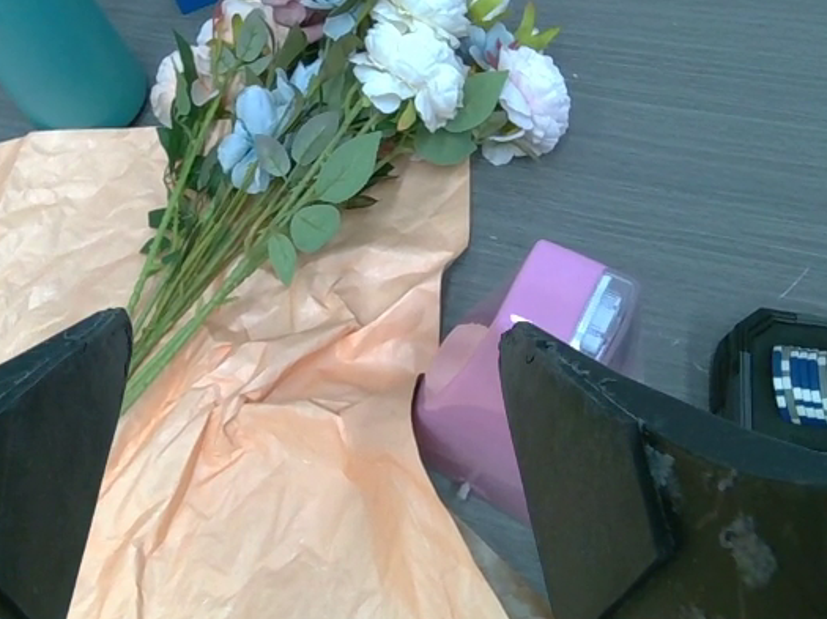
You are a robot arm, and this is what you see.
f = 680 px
- Which side of the image is free of the glossy pink box near (567, 295), right or left?
= left
- If the camera swivels sideways, in which direction, right or left, does the glossy pink box near (567, 295) get centred before it is lost?
= right
